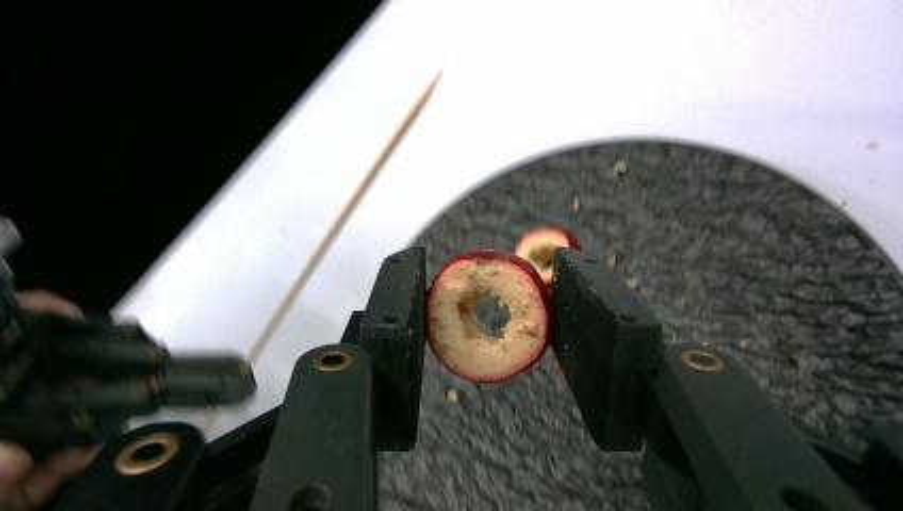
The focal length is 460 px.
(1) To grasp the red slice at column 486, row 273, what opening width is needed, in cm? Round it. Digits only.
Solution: 2
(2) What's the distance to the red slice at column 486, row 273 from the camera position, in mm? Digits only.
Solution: 84
